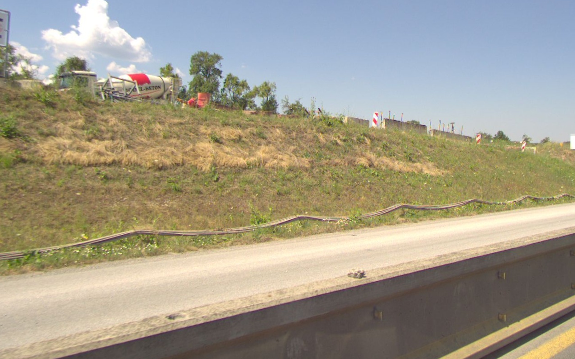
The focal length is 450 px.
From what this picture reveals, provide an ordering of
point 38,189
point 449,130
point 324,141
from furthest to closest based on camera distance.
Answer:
point 449,130, point 324,141, point 38,189

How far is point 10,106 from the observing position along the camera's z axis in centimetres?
1354

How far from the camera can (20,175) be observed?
1118 cm

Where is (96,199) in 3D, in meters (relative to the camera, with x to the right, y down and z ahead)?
(-4.60, 0.45, 11.26)

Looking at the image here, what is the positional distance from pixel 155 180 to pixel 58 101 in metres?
4.69

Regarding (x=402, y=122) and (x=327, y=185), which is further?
(x=402, y=122)

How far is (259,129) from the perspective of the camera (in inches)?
719

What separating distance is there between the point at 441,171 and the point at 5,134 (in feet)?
58.6

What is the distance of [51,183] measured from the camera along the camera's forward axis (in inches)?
445

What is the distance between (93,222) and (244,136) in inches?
316

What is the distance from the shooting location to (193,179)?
44.4ft

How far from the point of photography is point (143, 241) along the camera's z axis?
9.52m

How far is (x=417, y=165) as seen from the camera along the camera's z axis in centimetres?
2109

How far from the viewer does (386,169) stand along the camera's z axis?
18999mm

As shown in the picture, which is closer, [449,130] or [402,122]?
[402,122]

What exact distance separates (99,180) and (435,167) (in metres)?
15.9

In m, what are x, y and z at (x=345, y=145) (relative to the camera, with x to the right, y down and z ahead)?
(2.61, -1.45, 19.85)

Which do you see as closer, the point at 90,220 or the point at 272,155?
the point at 90,220

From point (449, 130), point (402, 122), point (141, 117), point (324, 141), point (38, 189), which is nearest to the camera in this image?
point (38, 189)

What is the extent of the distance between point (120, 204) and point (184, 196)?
5.86ft

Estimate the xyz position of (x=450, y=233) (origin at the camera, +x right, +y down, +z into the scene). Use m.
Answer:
(3.44, 1.10, 9.30)

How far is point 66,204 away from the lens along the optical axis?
1071 cm

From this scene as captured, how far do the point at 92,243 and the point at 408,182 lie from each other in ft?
43.8
